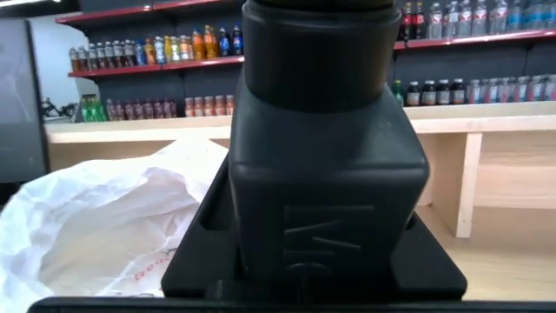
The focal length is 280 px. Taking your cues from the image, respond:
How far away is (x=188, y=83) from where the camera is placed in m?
2.008

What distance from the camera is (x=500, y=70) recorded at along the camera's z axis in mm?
1626

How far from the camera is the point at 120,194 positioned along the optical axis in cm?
43.7

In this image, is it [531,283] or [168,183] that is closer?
[531,283]

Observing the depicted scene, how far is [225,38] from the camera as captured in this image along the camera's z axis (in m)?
1.852

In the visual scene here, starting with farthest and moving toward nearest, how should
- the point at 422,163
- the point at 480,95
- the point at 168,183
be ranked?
the point at 480,95, the point at 168,183, the point at 422,163

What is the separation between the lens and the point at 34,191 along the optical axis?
359 mm

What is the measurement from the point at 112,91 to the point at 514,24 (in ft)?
8.364

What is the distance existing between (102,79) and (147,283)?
215.5 cm

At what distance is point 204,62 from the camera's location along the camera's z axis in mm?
1831

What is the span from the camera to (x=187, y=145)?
1.287 ft

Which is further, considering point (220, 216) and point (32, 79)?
point (32, 79)

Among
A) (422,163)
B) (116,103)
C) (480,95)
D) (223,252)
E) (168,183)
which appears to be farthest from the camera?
(116,103)

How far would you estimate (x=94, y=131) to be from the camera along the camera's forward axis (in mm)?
499

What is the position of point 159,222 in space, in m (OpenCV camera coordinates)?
(-0.201, 0.113, 0.498)

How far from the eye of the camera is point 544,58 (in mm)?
1555

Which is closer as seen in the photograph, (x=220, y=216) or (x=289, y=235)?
(x=289, y=235)

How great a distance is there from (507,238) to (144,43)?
83.17 inches

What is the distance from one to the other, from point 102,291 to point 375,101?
1.398 feet

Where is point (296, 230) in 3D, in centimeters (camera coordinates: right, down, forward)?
(0.5, 1.6, 6.0)

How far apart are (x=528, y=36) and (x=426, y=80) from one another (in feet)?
1.629

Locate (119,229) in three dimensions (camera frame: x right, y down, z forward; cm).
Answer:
(-25.7, 12.0, 47.3)

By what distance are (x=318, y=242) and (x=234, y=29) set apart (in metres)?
2.043
